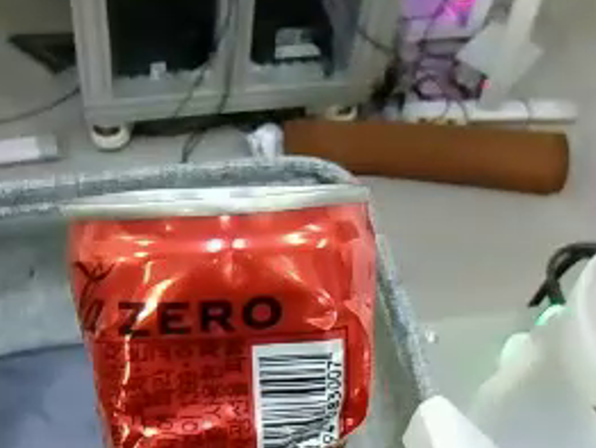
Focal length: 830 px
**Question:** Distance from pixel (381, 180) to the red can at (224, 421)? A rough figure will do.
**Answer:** The red can at (224, 421) and pixel (381, 180) sit about 1595 millimetres from each other.

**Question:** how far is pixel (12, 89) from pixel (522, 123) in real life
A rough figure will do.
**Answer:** Going straight from pixel (522, 123) to pixel (12, 89) covers 1171 millimetres.

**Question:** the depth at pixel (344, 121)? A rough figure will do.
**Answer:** Seen from the camera, pixel (344, 121) lies at a depth of 1731 millimetres.

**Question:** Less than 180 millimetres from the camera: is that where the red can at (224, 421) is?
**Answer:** yep

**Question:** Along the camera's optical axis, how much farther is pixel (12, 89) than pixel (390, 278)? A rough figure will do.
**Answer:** Compared with pixel (390, 278), pixel (12, 89) is farther from the lens by 1447 millimetres.

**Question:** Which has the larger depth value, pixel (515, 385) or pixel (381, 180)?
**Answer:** Of pixel (515, 385) and pixel (381, 180), the more distant from the viewpoint is pixel (381, 180).

